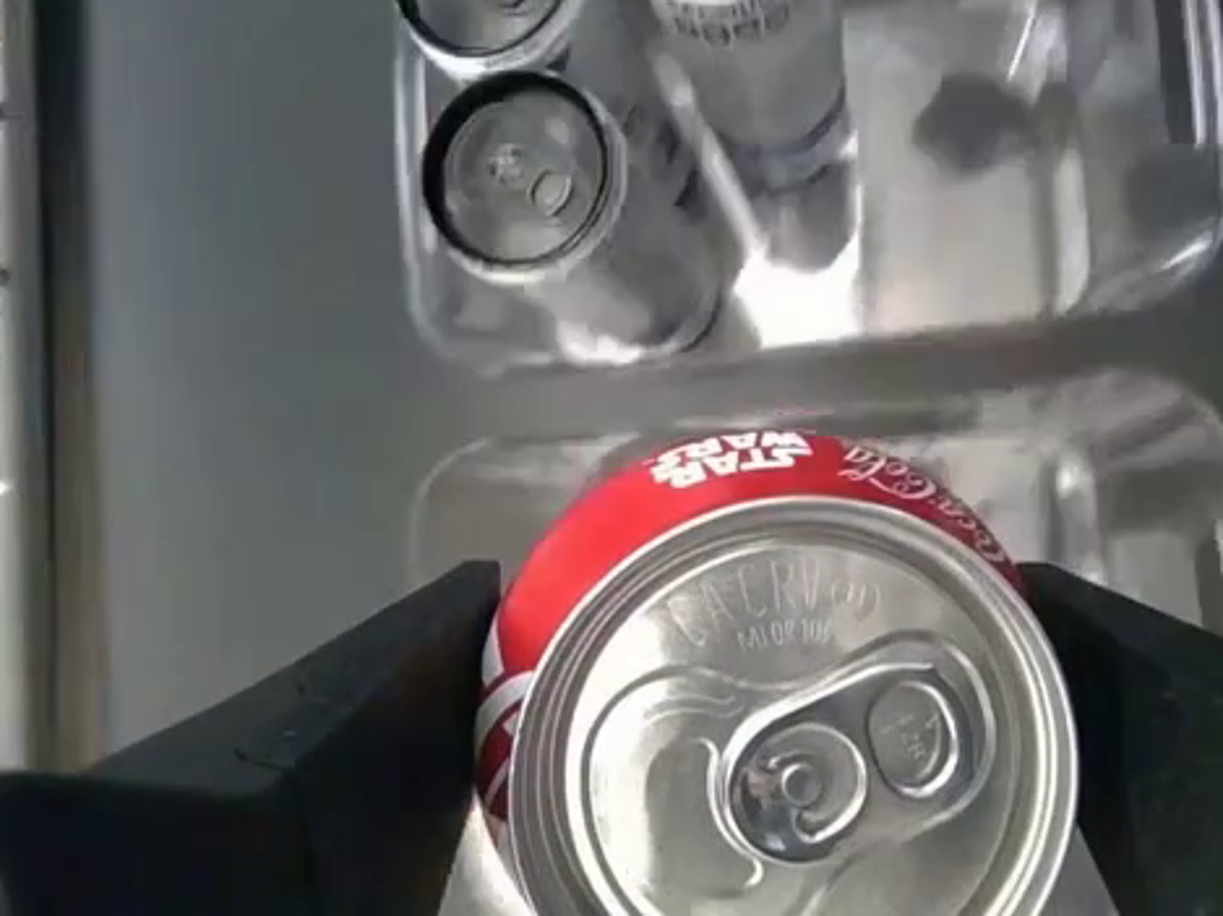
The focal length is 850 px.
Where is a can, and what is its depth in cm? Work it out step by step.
Pixel: (775, 721)
Endpoints: (484, 670), (1060, 675)
Apparent size = √((1060 - 484)² + (675 - 670)²) = 576 px
Real size ≈ 5.5 cm
Depth = focal length × real size / apparent size = 850 × 5.5 / 576 = 8.1 cm
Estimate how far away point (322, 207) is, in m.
0.420
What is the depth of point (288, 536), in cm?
41.7
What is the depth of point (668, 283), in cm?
28.9
